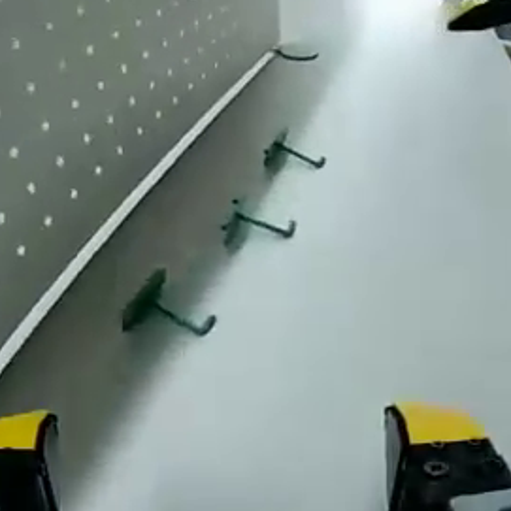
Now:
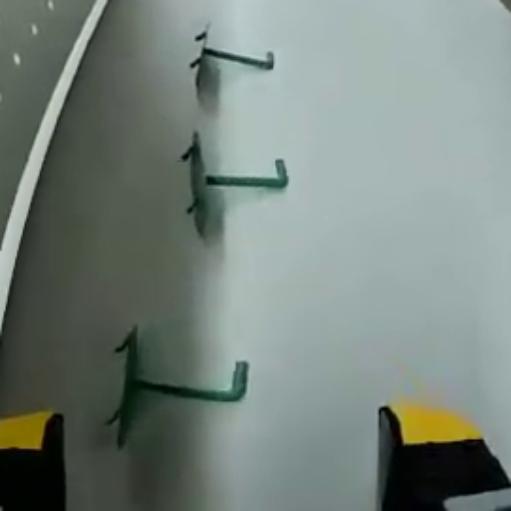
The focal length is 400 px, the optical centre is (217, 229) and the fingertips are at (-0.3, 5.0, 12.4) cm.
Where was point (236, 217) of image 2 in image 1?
[251, 243]
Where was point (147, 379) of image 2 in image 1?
[160, 303]
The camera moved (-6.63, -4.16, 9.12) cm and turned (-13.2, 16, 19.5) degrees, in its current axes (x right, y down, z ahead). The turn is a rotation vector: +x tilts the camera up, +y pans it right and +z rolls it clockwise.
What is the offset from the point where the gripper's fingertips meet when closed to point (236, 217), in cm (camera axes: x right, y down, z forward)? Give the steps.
Match in image 1: (251, 243)
Lens distortion: small
Corrected for the turn = (251, 243) rotated by (13.2, -16, -19.5) degrees = (126, 157)
Disparity in x = 126 − 236 = -110 px
Pixels from centre = 126 − 217 = -91 px
Depth = (focal length × move right − pixels from centre × move ahead) ÷ disparity = (400 × (-6.63) − (-91) × 9.12) ÷ (-110) = (-2652 − (-829.92)) ÷ (-110) = -1822.08 ÷ (-110) = 16.6 cm
Right of the camera = (x − centre x) × depth ÷ focal length = (236 − 217) × 16.6 ÷ 400 = 0.8 cm
Down from the camera = (y − centre y) × depth ÷ focal length = (217 − 229) × 16.6 ÷ 400 = -0.5 cm
Offset = (right, down, depth) − fingertips = (0.8, -0.5, 16.6) − (-0.3, 5.0, 12.4) = (1.1, -5.5, 4.2) cm
Would the fingertips close on that exact spot? no
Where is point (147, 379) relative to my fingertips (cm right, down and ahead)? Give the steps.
Match in image 1: (160, 303)
Lens distortion: small
Corrected for the turn = (160, 303) rotated by (13.2, -16, -19.5) degrees = (57, 248)
Disparity in y = 248 − 379 = -131 px
Pixels from centre = 248 − 229 = 19 px
Depth = (focal length × move down − pixels from centre × move ahead) ÷ disparity = (400 × (-4.16) − 19 × 9.12) ÷ (-131) = (-1664 − 173.28) ÷ (-131) = -1837.28 ÷ (-131) = 14.0 cm
Right of the camera ≈ -2.6 cm
Down from the camera ≈ 5.6 cm
Offset = (right, down, depth) − fingertips = (-2.6, 5.6, 14.0) − (-0.3, 5.0, 12.4) = (-2.3, 0.6, 1.6) cm
Would the fingertips close on that exact spot? no
